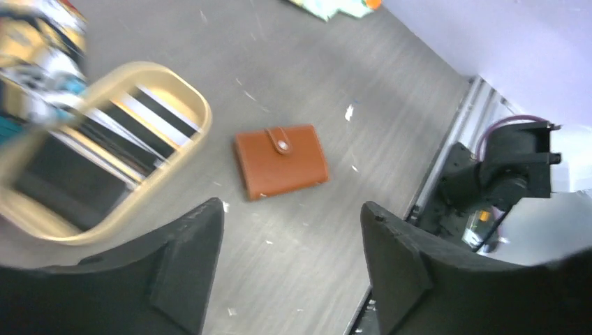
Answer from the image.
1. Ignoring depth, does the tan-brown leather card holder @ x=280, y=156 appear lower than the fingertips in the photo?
No
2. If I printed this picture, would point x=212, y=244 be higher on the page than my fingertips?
No
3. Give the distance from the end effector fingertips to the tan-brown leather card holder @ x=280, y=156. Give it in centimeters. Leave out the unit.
20.6
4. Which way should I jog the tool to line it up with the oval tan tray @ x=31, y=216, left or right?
left
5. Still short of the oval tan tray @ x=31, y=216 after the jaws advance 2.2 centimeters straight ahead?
Yes
